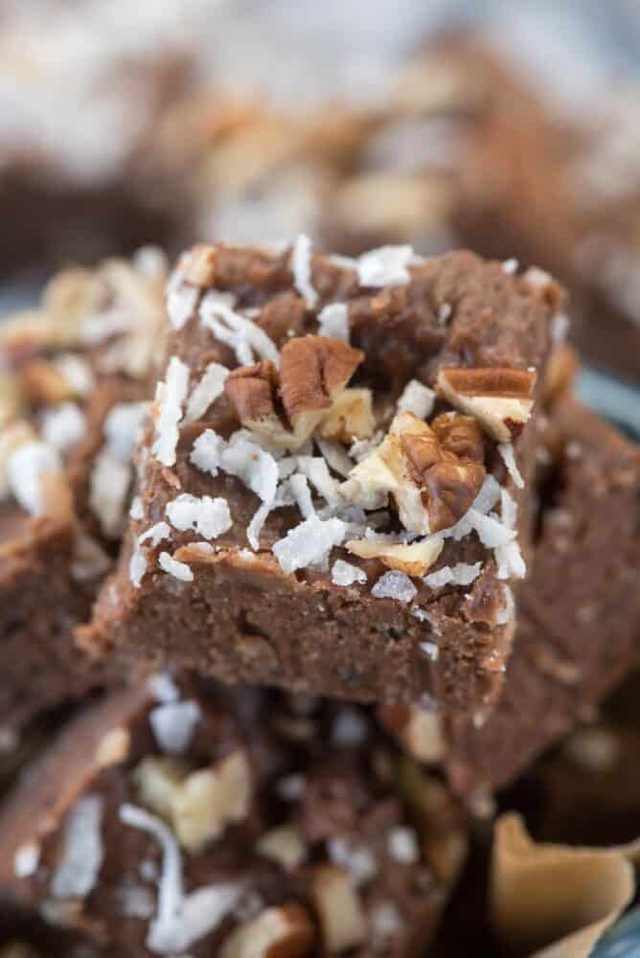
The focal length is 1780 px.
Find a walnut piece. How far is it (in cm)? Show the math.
Position in the image: (422, 471)
Opposite edges: (342, 490), (482, 458)
Span in the image = √((482 − 342)² + (490 − 458)²) = 144 px
True span ≈ 1.0 cm
Depth = focal length × true span ÷ span in the image = 1780 × 1.0 ÷ 144 = 12.4 cm
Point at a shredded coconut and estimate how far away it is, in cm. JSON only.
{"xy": [170, 410], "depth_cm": 13.1}
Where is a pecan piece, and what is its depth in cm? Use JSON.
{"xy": [491, 398], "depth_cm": 13.0}
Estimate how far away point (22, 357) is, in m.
0.16
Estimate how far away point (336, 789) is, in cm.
15.8
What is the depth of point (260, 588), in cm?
12.9
